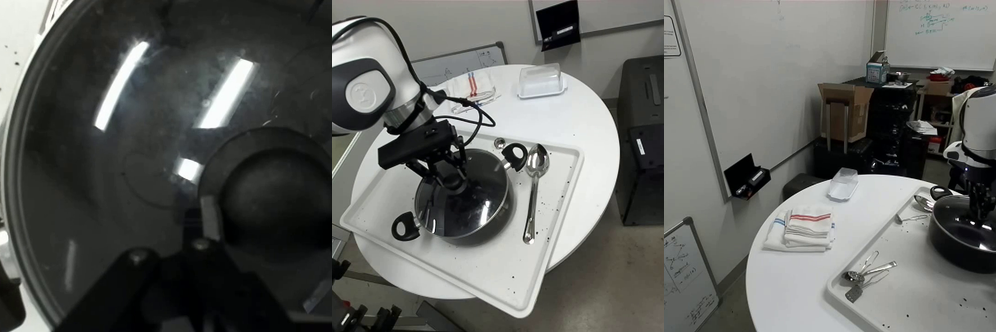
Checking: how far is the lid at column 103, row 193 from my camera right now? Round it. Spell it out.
twenty-two centimetres
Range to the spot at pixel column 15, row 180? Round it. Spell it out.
twenty-one centimetres
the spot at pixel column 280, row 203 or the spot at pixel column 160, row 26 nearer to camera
the spot at pixel column 280, row 203
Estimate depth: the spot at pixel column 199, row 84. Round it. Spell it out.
twenty-one centimetres
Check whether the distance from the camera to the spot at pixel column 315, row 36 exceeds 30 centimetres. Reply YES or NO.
NO
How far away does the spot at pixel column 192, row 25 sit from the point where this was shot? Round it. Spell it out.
twenty-one centimetres
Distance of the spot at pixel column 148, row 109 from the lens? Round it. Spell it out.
twenty-one centimetres
